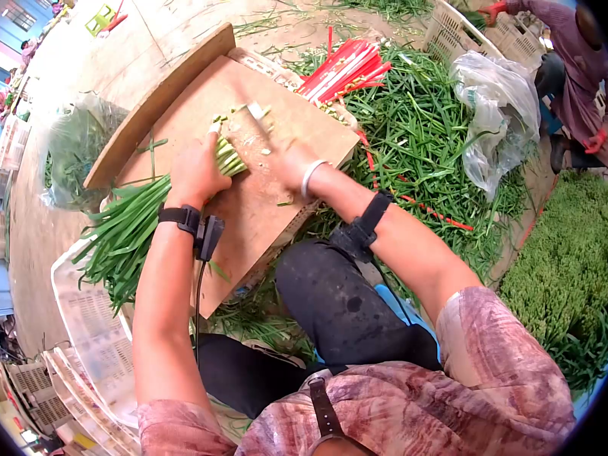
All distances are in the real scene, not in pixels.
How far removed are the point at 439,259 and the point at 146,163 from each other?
0.552 m

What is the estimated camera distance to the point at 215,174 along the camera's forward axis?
0.323 m

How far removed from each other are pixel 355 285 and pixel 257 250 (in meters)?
0.173

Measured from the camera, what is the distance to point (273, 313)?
2.433ft

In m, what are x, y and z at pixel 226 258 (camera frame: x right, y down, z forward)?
(-0.136, 0.054, 0.392)

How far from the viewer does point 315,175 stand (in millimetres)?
284

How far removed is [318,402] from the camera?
0.692ft

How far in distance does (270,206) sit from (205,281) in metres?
0.184

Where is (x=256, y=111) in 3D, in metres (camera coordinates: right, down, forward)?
(-0.088, -0.221, 0.400)

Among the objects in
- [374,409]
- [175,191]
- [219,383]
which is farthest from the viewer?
[219,383]

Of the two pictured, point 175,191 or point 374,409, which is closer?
point 374,409

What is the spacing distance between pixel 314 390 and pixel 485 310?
0.213 metres

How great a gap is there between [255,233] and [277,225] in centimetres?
4.0

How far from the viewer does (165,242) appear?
0.799ft

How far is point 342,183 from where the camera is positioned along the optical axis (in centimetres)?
27.3

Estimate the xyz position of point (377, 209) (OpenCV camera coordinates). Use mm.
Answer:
(86, -21, 264)

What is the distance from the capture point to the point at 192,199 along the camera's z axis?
0.918 ft

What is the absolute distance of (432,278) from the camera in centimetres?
23.0

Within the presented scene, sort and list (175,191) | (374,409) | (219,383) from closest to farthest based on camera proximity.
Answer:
1. (374,409)
2. (175,191)
3. (219,383)

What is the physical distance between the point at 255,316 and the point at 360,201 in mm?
624

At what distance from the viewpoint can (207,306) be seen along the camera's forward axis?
39.8cm
